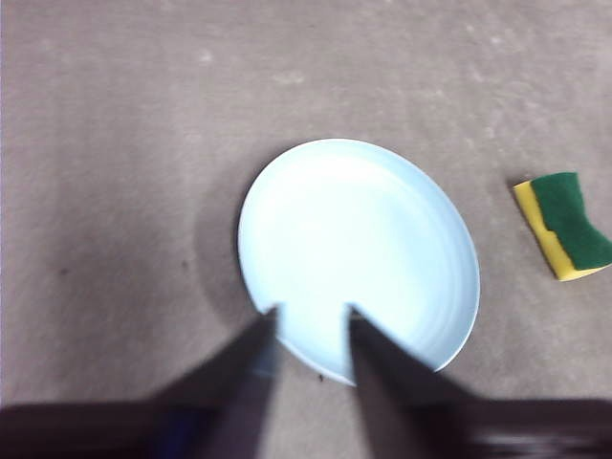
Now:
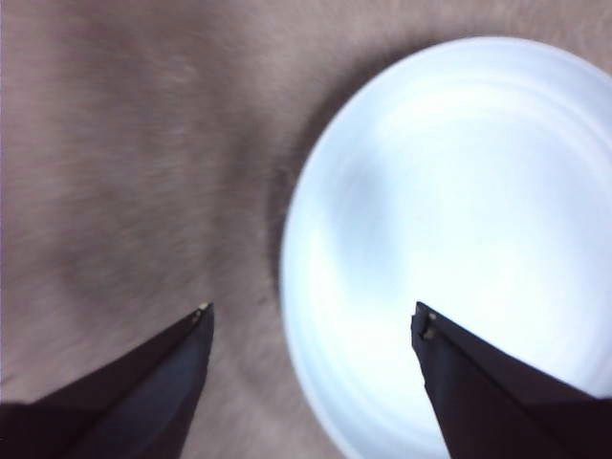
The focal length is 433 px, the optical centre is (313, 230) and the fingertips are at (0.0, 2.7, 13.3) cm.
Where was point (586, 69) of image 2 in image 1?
[406, 162]
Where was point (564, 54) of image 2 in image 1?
[392, 153]
